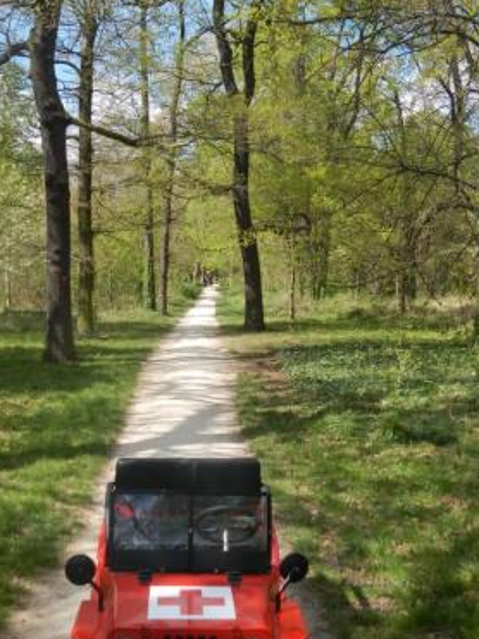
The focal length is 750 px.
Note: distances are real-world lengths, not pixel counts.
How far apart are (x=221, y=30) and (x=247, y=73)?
4.78ft

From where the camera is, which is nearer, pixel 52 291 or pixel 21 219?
pixel 52 291

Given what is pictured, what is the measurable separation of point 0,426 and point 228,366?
7268mm

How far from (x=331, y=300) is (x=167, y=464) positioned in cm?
3065

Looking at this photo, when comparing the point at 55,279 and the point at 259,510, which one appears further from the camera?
the point at 55,279

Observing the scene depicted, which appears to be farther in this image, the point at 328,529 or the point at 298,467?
the point at 298,467

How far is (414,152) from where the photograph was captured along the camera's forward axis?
17304 mm

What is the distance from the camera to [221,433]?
11094 millimetres

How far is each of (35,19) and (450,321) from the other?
32.6 feet

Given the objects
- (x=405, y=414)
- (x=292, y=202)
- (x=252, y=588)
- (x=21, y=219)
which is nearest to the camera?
(x=252, y=588)

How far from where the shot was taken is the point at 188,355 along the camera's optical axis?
1913 centimetres

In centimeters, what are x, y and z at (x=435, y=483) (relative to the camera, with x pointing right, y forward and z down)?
(212, 829, 179)

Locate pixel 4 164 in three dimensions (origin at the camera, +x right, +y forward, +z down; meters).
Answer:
(-6.71, 21.12, -4.43)

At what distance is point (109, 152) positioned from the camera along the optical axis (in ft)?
72.9

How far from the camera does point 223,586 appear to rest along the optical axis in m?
4.28

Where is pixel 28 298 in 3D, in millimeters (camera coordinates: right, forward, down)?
(-12320, 43094, -1207)

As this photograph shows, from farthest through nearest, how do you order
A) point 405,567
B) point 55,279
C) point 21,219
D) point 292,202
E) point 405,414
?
point 21,219 > point 292,202 > point 55,279 > point 405,414 > point 405,567

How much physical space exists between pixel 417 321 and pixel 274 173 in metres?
10.1

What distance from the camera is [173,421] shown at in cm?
1184

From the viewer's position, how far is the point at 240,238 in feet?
75.4

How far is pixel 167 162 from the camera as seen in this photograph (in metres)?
18.7

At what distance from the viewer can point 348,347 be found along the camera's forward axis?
1907cm

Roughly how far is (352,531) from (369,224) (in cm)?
1410
